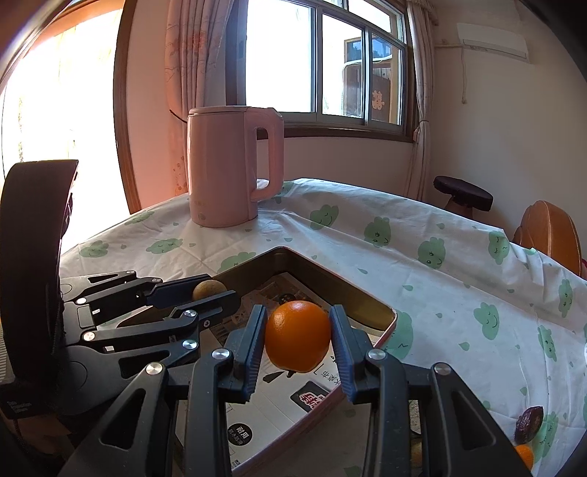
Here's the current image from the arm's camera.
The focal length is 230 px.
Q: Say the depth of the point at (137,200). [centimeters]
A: approx. 85.7 centimeters
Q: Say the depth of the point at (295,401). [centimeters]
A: approx. 14.6 centimeters
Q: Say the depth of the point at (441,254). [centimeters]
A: approx. 28.5 centimeters
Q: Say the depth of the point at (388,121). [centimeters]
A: approx. 174.0 centimeters
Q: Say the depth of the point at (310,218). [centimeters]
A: approx. 39.0 centimeters
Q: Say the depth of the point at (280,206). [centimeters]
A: approx. 43.3 centimeters
